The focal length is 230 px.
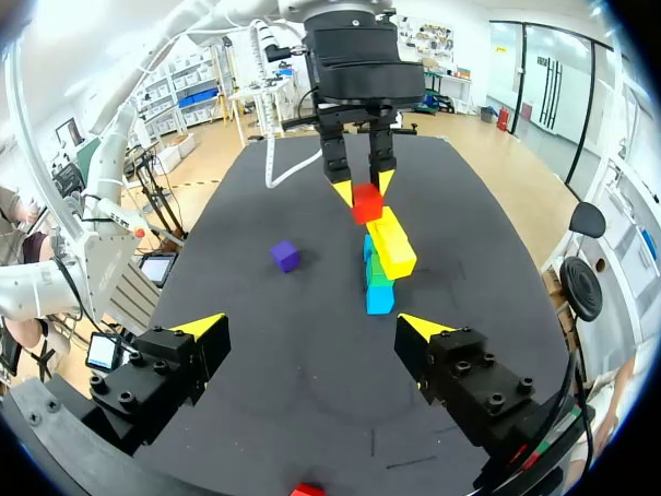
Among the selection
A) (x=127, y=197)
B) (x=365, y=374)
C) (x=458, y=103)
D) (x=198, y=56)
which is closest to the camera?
(x=365, y=374)

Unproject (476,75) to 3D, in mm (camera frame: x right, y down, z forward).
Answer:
(2981, -3343, 2908)

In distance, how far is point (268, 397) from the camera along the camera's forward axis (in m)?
0.222

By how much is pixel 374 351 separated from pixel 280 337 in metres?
0.119

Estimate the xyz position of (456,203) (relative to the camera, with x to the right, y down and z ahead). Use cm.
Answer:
(26.8, -9.1, 43.3)

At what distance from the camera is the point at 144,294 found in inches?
20.54

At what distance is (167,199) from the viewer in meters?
1.845

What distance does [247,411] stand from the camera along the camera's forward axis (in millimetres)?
208

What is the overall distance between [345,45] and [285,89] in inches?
126.22

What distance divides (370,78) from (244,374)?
317mm

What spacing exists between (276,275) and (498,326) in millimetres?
343

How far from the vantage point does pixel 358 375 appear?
0.240 m

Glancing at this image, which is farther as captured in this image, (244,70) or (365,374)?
(244,70)

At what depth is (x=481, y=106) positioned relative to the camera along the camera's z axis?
3.338 meters

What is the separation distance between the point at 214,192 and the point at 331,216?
0.305 meters

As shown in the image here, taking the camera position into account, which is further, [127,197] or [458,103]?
[458,103]

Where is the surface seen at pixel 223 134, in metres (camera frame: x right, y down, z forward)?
(-1.593, -1.684, 2.890)

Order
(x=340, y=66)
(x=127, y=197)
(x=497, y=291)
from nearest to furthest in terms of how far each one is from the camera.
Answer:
(x=340, y=66), (x=497, y=291), (x=127, y=197)

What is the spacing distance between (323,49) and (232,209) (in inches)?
15.55

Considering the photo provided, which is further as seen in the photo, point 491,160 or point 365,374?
point 491,160

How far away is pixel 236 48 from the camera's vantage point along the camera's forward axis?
265.2 cm

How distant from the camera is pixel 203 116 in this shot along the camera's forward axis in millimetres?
3424

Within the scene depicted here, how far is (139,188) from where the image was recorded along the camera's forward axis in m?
2.133
